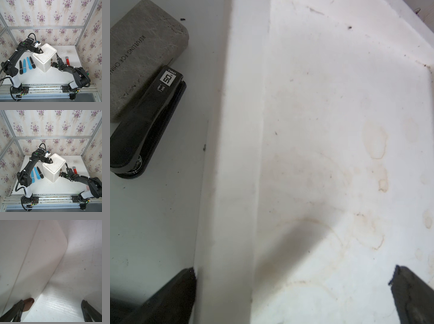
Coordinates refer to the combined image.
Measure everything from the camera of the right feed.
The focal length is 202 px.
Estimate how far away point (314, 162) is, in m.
0.118
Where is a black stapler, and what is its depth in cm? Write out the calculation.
Pixel: (146, 127)
Opposite edges: (115, 173), (176, 71)
Apparent size = √((176 − 115)² + (173 − 71)²) = 119 px
Actual size ≈ 14.6 cm
Depth = focal length × actual size ÷ apparent size = 202 × 14.6 ÷ 119 = 24.8 cm
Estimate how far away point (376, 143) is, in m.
0.144
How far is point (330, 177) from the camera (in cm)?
12.4
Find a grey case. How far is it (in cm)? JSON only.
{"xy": [121, 61], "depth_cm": 25.8}
